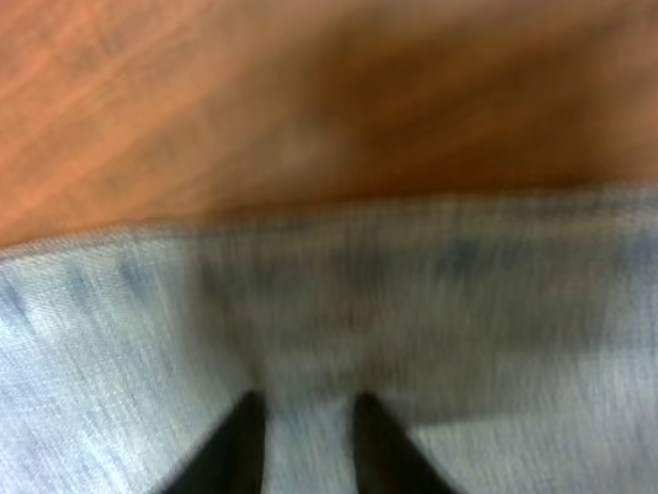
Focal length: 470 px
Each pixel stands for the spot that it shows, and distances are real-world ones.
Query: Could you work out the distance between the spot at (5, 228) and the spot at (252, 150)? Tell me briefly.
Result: approx 5.8 cm
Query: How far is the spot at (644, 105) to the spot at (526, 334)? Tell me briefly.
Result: Roughly 4.1 cm in a straight line.
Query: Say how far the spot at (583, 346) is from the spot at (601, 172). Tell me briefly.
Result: About 3.0 cm.
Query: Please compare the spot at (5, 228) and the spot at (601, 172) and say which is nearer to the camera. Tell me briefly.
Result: Should be the spot at (601, 172).
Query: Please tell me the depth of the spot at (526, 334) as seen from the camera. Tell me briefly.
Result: About 8.5 cm from the camera.
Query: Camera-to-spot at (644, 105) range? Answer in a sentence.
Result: I'd say 7.1 cm.
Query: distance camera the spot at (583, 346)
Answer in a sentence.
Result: I'd estimate 8.4 cm.
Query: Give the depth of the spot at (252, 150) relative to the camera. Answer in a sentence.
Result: I'd say 8.2 cm.
